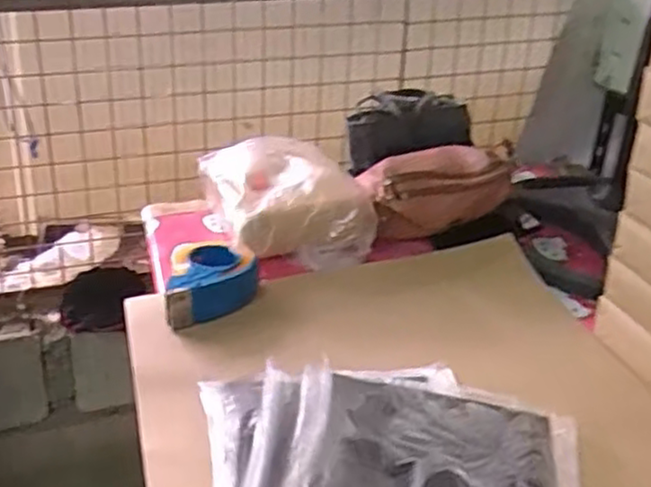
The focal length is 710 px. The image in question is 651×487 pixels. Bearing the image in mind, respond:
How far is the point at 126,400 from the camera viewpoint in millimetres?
1386

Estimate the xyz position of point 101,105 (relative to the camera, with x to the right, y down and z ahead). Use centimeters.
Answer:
(-39.2, -24.1, 119.0)

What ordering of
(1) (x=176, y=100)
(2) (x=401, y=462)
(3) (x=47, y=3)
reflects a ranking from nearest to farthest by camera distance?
(2) (x=401, y=462) → (3) (x=47, y=3) → (1) (x=176, y=100)

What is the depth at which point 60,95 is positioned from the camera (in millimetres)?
1155

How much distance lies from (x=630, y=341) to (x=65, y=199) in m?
0.92

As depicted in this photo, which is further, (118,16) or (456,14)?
(456,14)

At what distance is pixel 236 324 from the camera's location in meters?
0.99

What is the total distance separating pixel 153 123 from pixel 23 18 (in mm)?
281

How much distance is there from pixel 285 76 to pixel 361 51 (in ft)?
0.50

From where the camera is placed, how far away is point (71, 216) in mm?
1270

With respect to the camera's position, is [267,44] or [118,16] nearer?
[118,16]

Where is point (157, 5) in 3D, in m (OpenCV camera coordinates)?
(-0.278, -0.396, 1.126)

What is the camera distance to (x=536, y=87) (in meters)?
1.46

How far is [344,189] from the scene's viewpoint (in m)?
1.12

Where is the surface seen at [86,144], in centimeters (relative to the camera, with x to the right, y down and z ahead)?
(-42.5, -17.6, 121.5)

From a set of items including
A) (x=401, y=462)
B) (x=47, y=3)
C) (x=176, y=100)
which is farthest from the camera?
(x=176, y=100)

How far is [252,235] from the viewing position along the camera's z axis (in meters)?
1.06

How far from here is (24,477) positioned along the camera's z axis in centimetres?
141.7

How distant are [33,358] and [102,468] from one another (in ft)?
1.09

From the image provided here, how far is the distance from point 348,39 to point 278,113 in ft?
0.62

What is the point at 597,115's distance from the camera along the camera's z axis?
145.1 cm

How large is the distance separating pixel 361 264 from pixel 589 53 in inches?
26.73

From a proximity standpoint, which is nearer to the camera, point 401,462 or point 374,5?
point 401,462
